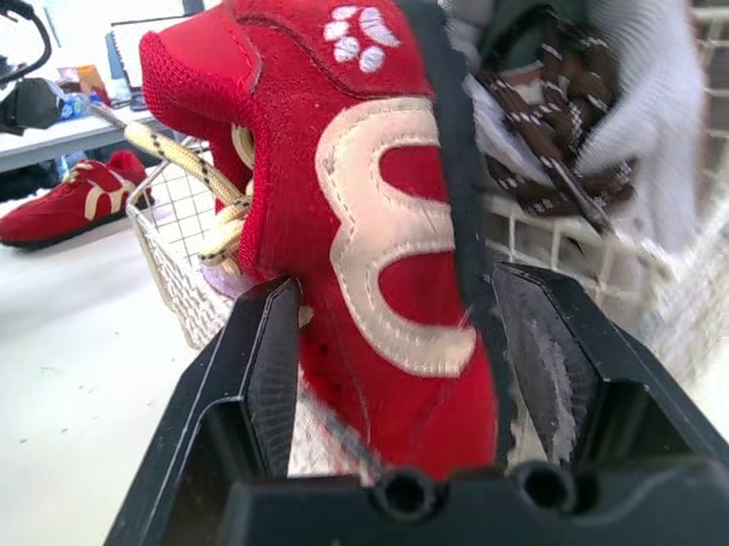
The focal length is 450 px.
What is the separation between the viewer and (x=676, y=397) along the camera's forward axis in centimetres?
6.0

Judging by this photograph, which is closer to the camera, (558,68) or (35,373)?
(558,68)

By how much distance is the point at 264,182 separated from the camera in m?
0.10

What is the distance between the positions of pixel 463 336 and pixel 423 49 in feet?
0.23

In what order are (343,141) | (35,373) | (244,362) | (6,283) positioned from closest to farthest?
1. (244,362)
2. (343,141)
3. (35,373)
4. (6,283)

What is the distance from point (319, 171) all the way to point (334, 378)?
5.2 cm

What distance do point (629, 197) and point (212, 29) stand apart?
121 millimetres

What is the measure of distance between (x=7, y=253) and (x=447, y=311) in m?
0.54

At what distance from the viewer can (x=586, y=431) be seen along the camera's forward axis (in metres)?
0.07

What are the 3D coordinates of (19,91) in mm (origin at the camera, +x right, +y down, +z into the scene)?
(-188, -98, 235)

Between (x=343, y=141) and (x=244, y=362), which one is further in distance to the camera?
(x=343, y=141)

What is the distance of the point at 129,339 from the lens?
0.32 metres

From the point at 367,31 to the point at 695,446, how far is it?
10.0cm

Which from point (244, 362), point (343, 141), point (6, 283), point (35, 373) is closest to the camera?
point (244, 362)

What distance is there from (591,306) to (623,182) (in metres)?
0.07

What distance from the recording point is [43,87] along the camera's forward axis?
0.24 meters

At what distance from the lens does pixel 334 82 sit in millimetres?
100

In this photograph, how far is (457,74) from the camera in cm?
10.6

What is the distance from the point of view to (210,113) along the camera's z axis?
10.0 centimetres

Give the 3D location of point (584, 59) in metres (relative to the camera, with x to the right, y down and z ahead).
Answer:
(0.064, -0.063, 0.129)

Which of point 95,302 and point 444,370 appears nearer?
point 444,370

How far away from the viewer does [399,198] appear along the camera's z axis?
10.4 cm

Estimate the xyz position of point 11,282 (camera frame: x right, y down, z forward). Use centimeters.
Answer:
(-33.5, 0.9, 41.0)
